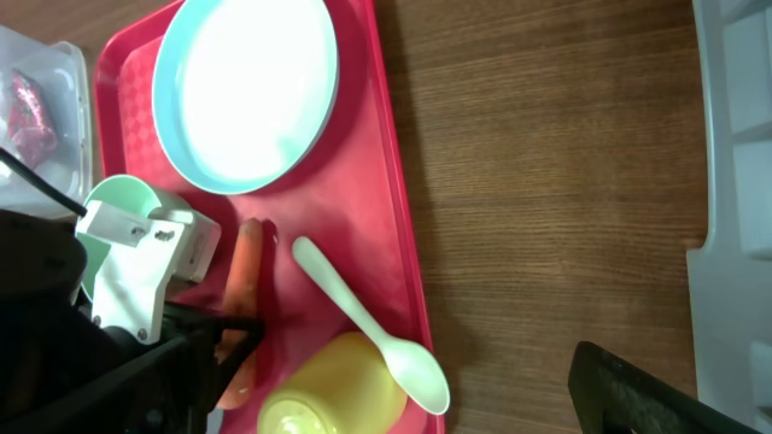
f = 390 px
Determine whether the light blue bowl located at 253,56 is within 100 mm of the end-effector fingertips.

No.

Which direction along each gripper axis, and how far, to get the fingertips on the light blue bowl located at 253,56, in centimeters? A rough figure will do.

You'd move 11 cm left, 6 cm up and 28 cm forward.

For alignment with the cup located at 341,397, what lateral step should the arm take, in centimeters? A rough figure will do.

Looks like 2 cm left.

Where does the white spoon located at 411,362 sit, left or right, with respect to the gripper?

Should be right.

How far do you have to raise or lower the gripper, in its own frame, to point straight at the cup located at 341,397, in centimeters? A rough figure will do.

In the gripper's own frame, the vertical correction needed to align with the cup located at 341,397 is 11 cm down.

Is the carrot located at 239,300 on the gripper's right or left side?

Left.

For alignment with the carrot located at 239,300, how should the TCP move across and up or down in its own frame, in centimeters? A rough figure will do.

Aligning the claw with the carrot located at 239,300 in gripper coordinates takes 11 cm left and 11 cm down.

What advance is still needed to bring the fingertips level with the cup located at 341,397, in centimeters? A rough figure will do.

Roughly 8 cm ahead of the tips.

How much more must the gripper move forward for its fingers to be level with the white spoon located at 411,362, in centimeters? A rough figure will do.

Close to 11 cm.

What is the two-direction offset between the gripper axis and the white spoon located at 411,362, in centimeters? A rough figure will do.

Aligning the claw with the white spoon located at 411,362 in gripper coordinates takes 2 cm right and 11 cm down.

